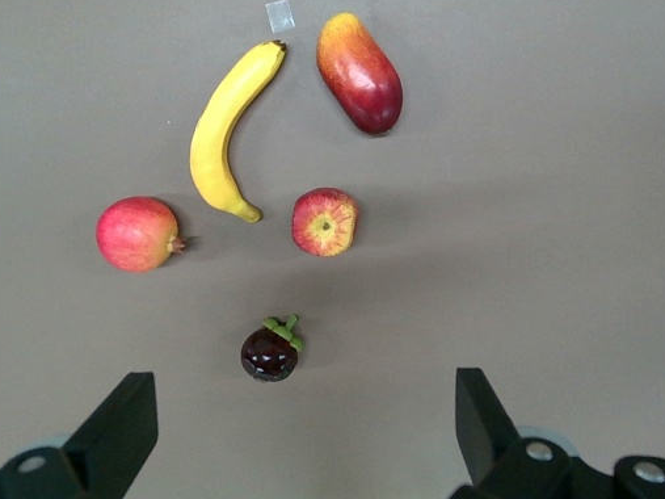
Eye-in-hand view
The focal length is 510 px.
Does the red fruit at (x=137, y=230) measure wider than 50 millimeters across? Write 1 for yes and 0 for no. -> 1
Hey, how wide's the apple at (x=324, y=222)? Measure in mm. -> Around 63 millimeters
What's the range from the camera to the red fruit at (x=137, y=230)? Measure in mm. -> Around 499 millimeters
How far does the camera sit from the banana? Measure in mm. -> Around 498 millimeters
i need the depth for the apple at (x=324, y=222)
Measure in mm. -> Around 497 millimeters
